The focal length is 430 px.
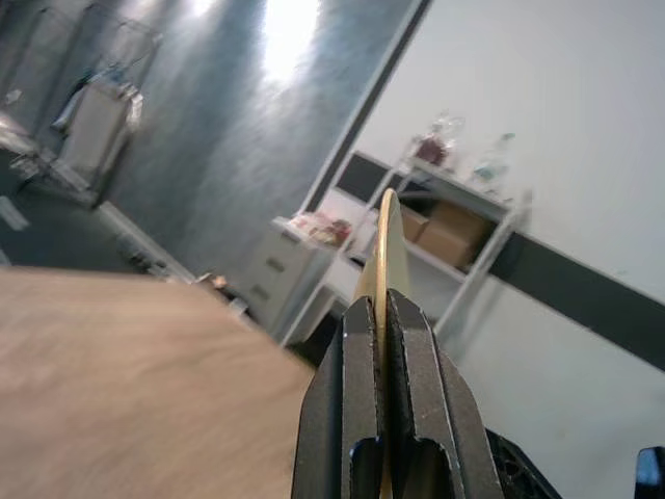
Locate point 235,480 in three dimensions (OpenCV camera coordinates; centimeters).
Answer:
(-9.8, 23.2, 41.3)

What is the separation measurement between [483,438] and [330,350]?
0.031 metres

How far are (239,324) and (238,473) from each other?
0.370 meters

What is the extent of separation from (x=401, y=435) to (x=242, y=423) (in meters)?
0.486

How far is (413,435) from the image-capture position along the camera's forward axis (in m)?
0.066

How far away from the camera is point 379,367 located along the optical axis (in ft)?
0.270

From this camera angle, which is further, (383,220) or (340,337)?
(383,220)

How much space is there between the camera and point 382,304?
0.325 ft

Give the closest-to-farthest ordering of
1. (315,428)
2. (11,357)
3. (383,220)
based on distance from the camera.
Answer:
(315,428) → (383,220) → (11,357)

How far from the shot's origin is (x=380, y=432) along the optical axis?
66mm

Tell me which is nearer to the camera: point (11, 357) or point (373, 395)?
point (373, 395)

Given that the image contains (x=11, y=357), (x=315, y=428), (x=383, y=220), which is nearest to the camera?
(x=315, y=428)

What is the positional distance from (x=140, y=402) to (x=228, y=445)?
10.4cm

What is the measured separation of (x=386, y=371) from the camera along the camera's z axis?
8.4cm

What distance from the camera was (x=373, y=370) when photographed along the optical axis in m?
0.076

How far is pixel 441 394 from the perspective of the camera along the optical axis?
0.235ft

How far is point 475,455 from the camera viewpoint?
0.065m

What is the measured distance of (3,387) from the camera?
37.2 cm

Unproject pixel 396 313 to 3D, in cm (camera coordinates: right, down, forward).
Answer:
(1.3, 1.4, 9.0)

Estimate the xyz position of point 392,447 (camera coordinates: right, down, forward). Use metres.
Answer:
(0.010, 0.035, 0.073)

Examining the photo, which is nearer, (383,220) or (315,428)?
(315,428)

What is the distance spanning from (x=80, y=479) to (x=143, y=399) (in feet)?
0.411
